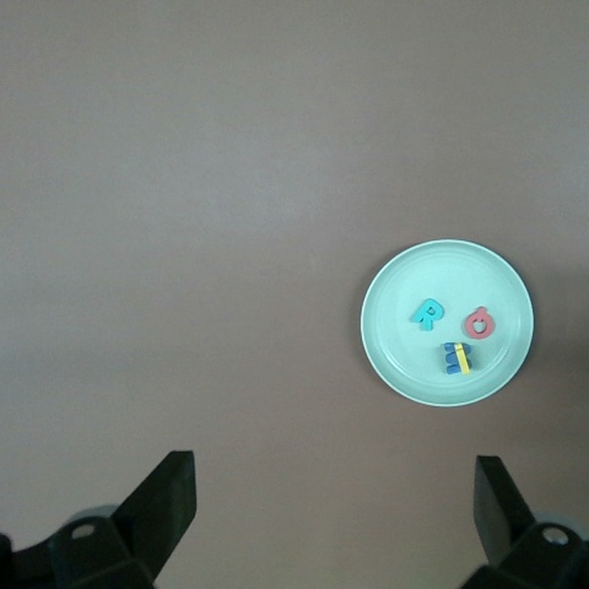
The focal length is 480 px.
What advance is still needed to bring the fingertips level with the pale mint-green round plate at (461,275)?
Approximately 0.406 metres.
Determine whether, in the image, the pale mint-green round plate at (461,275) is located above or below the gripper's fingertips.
Above.
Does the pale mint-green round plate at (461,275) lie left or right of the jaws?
Right.
